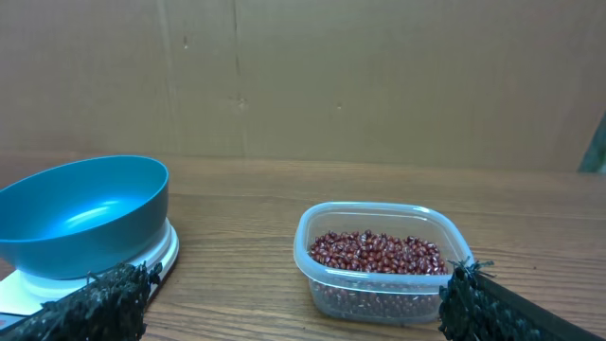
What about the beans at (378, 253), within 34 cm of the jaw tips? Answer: Yes.
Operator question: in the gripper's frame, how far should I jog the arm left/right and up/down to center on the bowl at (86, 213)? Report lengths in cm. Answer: Left 26.5 cm; down 13.5 cm.
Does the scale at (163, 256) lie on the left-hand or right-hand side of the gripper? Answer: Left.
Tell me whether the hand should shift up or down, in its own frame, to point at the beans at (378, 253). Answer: Down.
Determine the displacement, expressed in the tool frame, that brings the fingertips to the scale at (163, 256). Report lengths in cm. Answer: Left 15.3 cm; down 15.7 cm; forward 19.4 cm.
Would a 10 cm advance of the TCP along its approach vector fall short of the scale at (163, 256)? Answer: Yes.
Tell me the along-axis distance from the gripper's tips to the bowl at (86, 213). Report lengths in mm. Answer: Around 245 mm.
